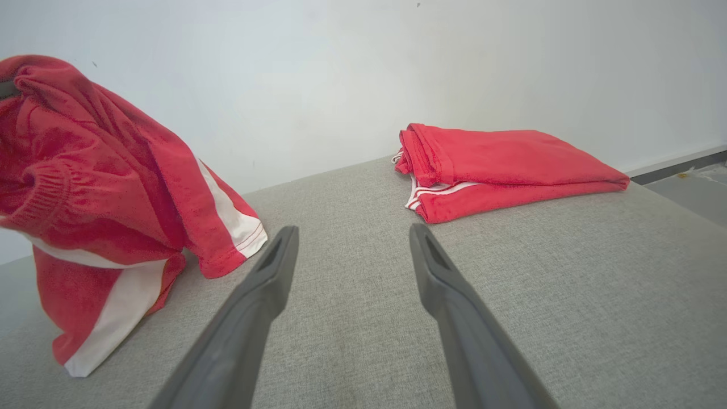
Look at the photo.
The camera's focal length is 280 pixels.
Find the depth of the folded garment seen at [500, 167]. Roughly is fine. 28 cm.
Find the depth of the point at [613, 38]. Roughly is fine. 54 cm.
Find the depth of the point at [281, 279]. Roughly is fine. 9 cm.
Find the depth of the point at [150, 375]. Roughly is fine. 19 cm.
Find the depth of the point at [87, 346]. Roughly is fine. 19 cm.
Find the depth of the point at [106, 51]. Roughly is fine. 45 cm.
